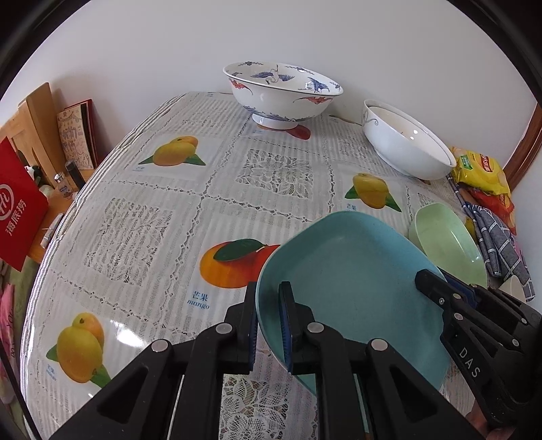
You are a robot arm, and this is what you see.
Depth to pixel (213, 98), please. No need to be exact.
About 33cm.

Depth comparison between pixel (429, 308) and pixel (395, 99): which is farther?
Pixel (395, 99) lies farther out.

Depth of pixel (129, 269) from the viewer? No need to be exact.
14cm, roughly.

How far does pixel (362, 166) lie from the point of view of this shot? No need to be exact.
I'd say 26cm.

